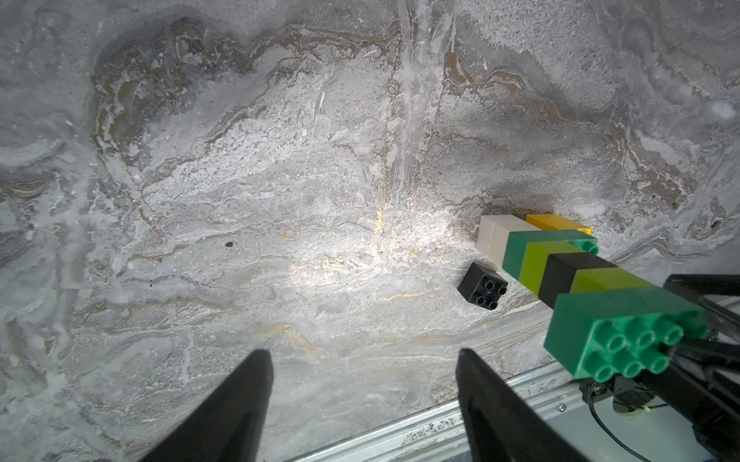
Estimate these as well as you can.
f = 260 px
Operator: What's the depth of the point at column 420, row 181 in this frame? Answer in cm.
Robot: 22.2
Operator: Please determine how far apart the point at column 643, row 113 and the point at column 532, row 73 are. Answer in cm.
Robot: 12.5
Operator: How far is the point at column 291, row 114 from me, looking through this camera? Answer in cm.
Robot: 18.9
Operator: What's the distance to the point at column 336, row 290 from the camera position? Answer in cm.
Robot: 24.1
Operator: depth check: the point at column 194, row 178 vs the point at column 643, row 113, which is farther
Robot: point at column 643, row 113
Operator: does the point at column 319, row 107 exceed 50 centimetres in distance from the camera
Yes or no?
Robot: no
Operator: Give an estimate of the distance between the point at column 336, row 290 and the point at column 194, row 178. Answer in cm.
Robot: 14.3
